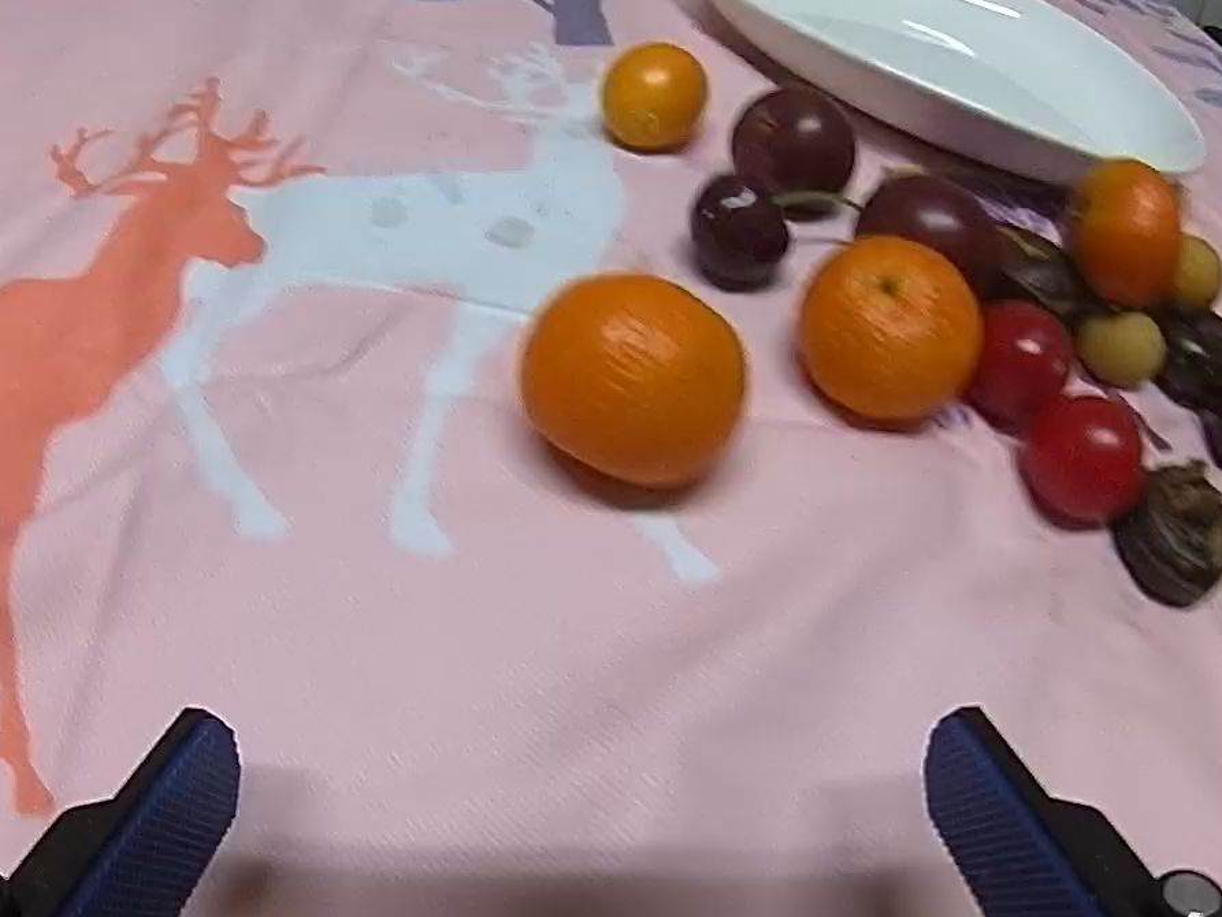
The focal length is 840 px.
Would a robot be mistaken if it reported that the round orange at (632, 371) appears left of the orange tomato at (1126, 223) in the camera image?
No
Putting the orange tomato at (1126, 223) and the round orange at (632, 371) in a lunchbox without changing their sideways order in the image, on which side does the orange tomato at (1126, 223) end up: left or right?
Right
